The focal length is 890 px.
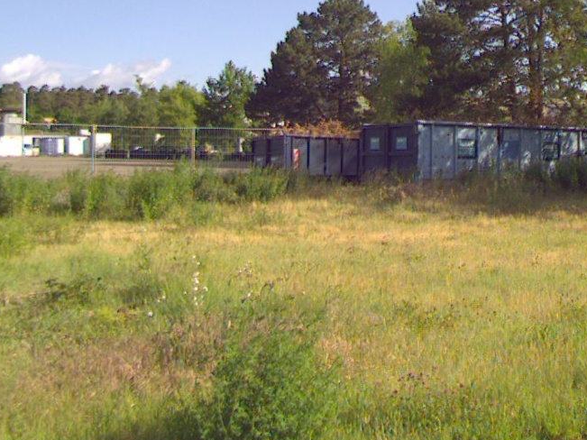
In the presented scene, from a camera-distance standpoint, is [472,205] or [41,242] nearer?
[41,242]

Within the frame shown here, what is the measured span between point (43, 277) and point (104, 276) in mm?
576

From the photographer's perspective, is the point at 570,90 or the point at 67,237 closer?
the point at 67,237

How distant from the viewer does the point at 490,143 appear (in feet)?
74.9

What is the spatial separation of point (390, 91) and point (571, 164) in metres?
54.7

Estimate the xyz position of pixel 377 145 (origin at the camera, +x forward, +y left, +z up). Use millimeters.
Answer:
(22706, -2172, 1843)

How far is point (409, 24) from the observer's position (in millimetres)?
72925

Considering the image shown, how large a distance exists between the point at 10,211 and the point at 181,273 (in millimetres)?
5302

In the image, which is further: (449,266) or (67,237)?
(67,237)

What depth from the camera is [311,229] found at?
14110 mm

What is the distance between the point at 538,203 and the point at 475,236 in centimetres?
514

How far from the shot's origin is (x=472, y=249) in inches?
455

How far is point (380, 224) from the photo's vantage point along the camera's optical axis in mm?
14637

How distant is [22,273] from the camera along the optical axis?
9313mm

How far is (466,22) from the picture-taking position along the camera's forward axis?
59055 mm

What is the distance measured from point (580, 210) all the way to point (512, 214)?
164cm

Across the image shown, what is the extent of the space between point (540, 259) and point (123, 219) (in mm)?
7117

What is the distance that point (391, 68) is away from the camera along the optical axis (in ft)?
248

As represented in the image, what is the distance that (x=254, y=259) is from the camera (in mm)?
10722

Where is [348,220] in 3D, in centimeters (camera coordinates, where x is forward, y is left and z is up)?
(1516, -95, -1)

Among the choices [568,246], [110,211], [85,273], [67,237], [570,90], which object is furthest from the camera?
[570,90]

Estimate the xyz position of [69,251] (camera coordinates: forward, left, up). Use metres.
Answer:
(10.61, 2.57, -0.33)

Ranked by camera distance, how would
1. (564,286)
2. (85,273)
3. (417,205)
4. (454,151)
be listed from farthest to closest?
(454,151), (417,205), (85,273), (564,286)
